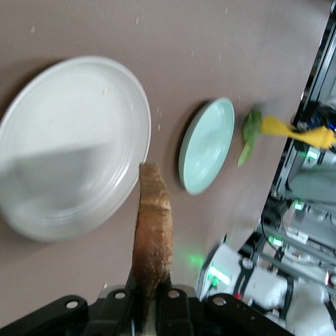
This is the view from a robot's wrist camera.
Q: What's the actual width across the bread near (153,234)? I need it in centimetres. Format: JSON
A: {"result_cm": 2}
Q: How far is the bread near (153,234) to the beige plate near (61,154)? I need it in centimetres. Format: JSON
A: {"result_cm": 19}
